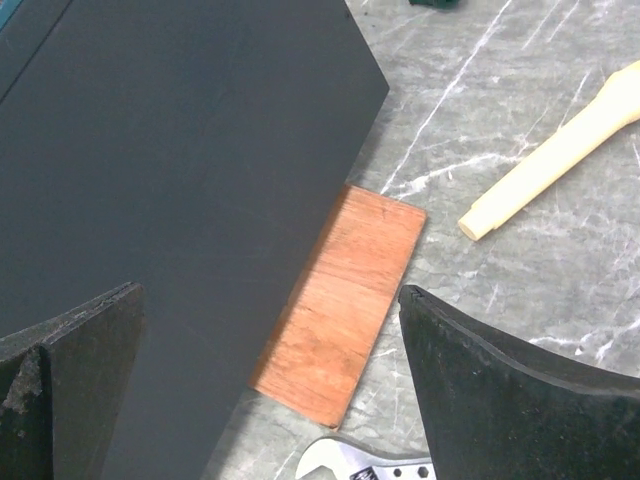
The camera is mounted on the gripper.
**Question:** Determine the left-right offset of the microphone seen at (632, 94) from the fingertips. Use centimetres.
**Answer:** Close to 31.7 cm to the right.

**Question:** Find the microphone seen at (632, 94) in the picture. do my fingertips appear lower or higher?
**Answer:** In the picture, the fingertips appear lower than the microphone seen at (632, 94).

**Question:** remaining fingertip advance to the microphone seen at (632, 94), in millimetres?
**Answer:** Looks like 267 mm.

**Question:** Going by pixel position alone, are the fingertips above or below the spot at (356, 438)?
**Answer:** In the frame, the fingertips are above the spot at (356, 438).

